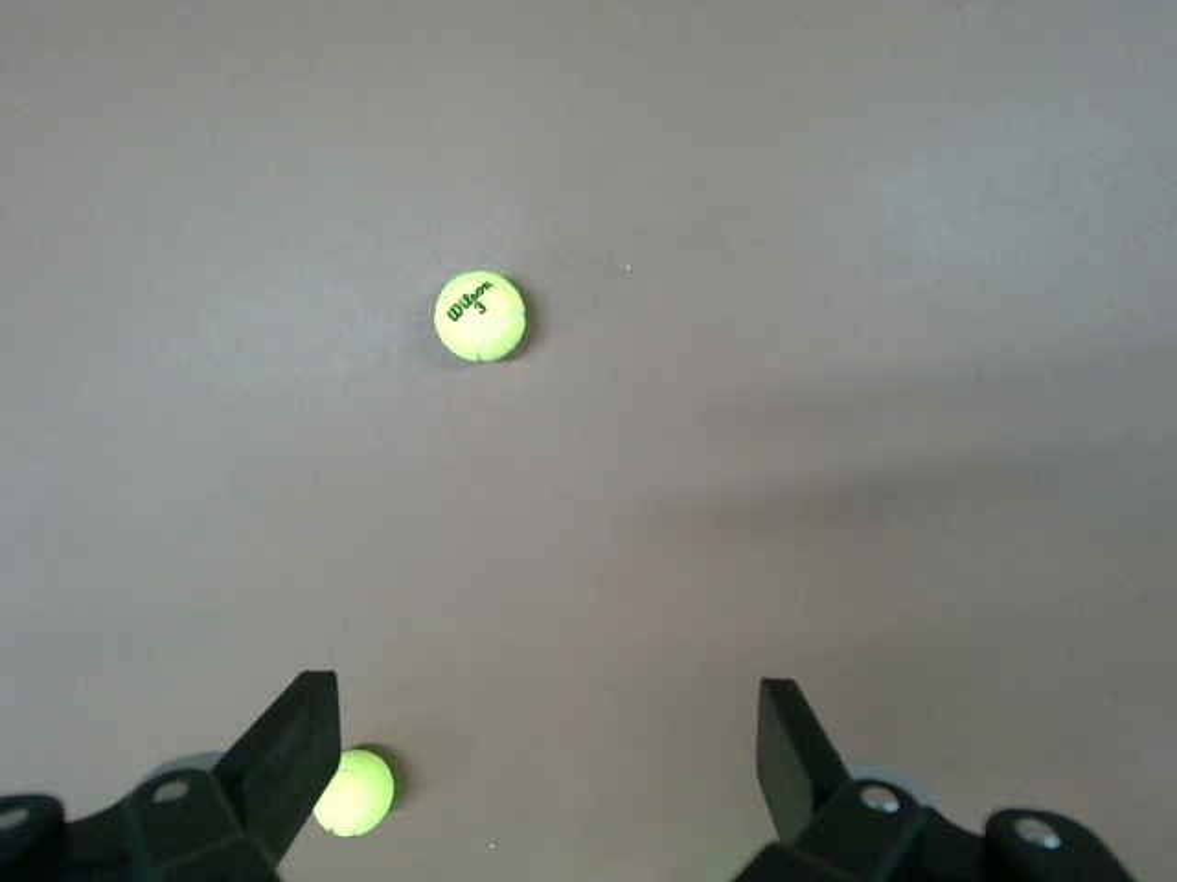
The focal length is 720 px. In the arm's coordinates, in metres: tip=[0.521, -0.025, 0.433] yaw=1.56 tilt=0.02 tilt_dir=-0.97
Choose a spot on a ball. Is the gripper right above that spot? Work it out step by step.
Ball: pixel (480, 320)
Where the gripper would land: (592, 470)
Error right in the image ≈ -0.078 m
Error up in the image ≈ 0.121 m
Image right, in the arm's axes = (cos(yaw), sin(yaw)) = (cos(1.56), sin(1.56)) = (0.011, 1.000)
Image up, in the arm's axes = (-sin(yaw), cos(yaw)) = (-1.000, 0.011)
Move = error right × image right + error up × image up = -0.078 × (0.011, 1.000) + 0.121 × (-1.000, 0.011) = (-0.122, -0.077) m
Goal = tip + move = (0.521, -0.025) + (-0.122, -0.077) = (0.399, -0.102) m
Distance to move = √((-0.122)² + (-0.077)²) = 0.144 m
Lined up (within 0.02 m)? 0.144 ≥ 0.02, so no
